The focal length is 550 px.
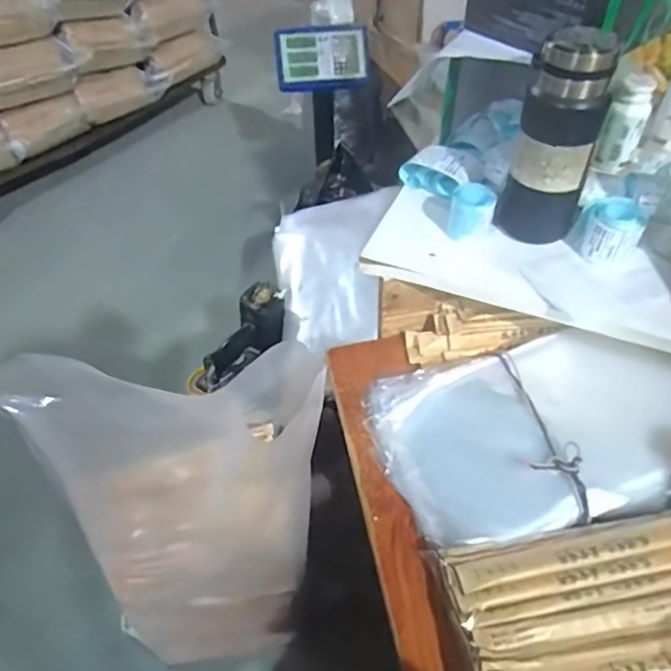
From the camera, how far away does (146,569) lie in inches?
26.75

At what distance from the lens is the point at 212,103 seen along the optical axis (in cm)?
215.8

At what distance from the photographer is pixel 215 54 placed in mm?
2013

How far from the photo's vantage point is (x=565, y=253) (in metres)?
0.61

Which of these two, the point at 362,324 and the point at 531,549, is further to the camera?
the point at 362,324

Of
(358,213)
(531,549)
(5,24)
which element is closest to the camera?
(531,549)

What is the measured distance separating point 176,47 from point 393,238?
158.9 cm

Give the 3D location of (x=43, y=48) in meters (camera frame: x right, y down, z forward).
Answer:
(-0.849, -0.834, 1.592)

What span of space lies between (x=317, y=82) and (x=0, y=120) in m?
0.94

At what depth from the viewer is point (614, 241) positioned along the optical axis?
22.82 inches

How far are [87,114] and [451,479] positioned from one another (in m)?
1.68

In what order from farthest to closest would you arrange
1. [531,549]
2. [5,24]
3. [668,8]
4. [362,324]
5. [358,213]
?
[5,24], [358,213], [362,324], [668,8], [531,549]

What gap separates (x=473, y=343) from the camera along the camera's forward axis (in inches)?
26.69

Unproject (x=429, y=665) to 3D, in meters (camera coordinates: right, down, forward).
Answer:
(0.080, 0.281, 0.466)

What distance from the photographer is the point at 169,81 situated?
75.17 inches

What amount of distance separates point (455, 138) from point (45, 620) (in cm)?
115.8

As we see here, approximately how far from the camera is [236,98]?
7.198ft

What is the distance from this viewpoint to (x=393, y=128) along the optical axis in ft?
5.55

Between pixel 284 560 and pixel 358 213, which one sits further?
pixel 358 213

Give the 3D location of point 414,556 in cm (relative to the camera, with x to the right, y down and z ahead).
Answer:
(7.6, 21.3, 52.9)

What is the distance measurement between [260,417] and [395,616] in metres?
0.22

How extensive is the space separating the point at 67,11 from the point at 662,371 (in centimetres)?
179.1
